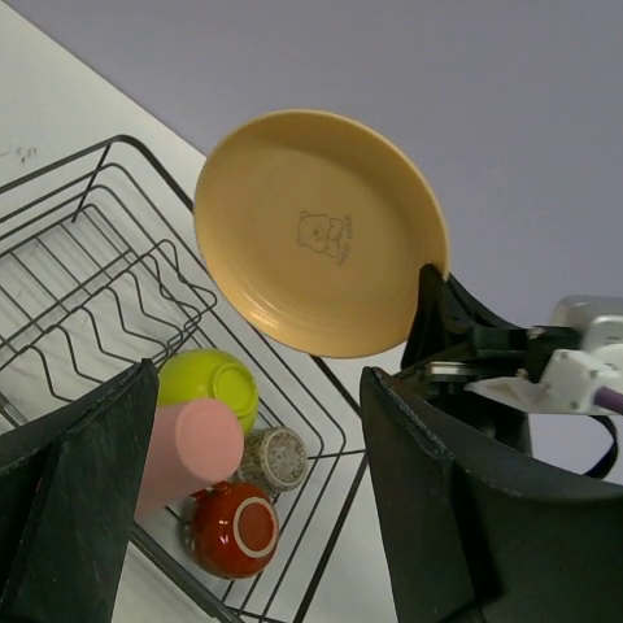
Which way should a virtual pan shift the view, right or left, so that the salmon-pink tumbler drifts toward the centre?
A) left
B) right
A) left
If the salmon-pink tumbler must end up exactly halfway across the photo, which way does it travel, left or right?
A) right
B) left
A) right
